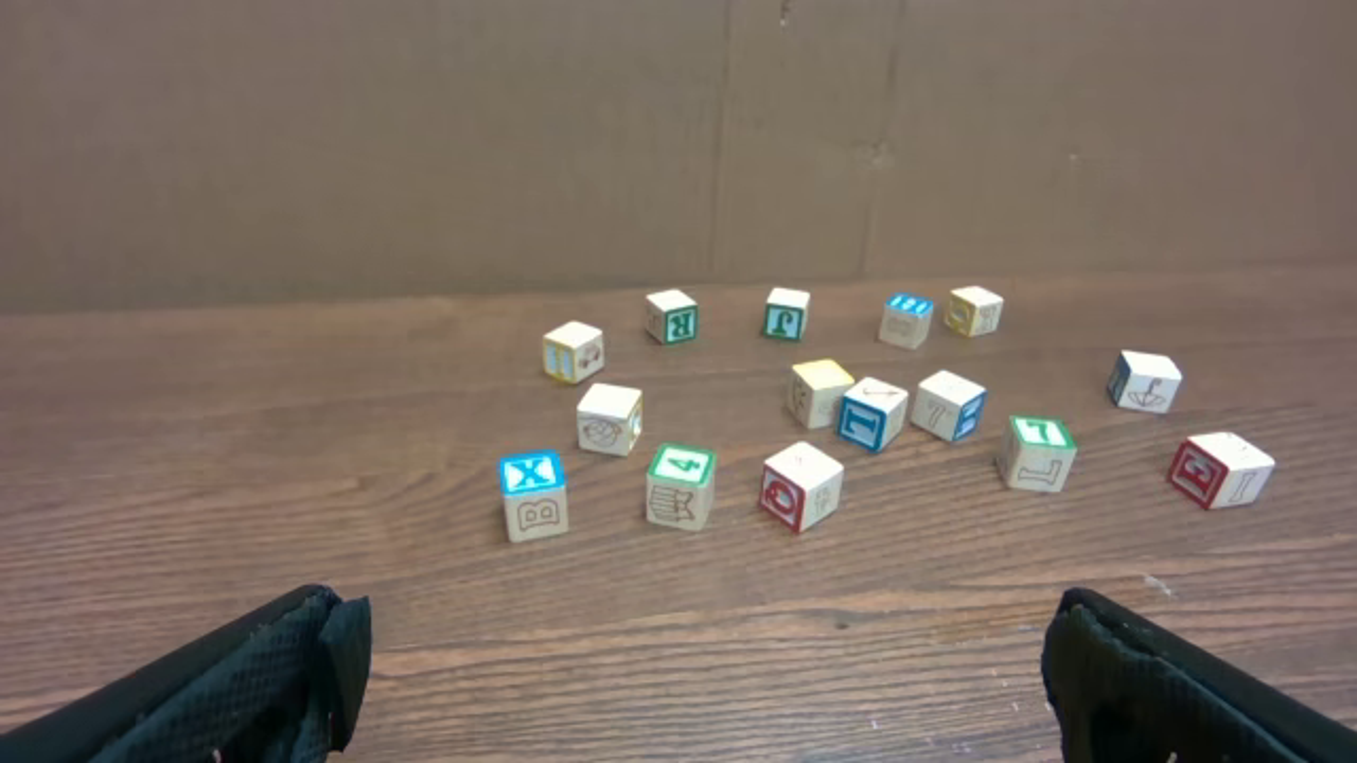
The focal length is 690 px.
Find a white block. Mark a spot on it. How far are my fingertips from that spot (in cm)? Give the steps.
Where the fingertips would meet: pixel (674, 627), depth ≈ 9.5 cm
White block: pixel (802, 475), depth ≈ 34.8 cm
Ahead = object depth - fingertip depth = 34.8 - 9.5 = 25.3 cm
Right of the fingertips ≈ 6.2 cm
Down from the fingertips ≈ 1.3 cm
Total distance = √(ahead² + right² + down²) = √(25.3² + 6.2² + 1.3²) = 26.1 cm
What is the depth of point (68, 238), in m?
0.559
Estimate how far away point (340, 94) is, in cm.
53.0
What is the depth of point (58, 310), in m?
0.585
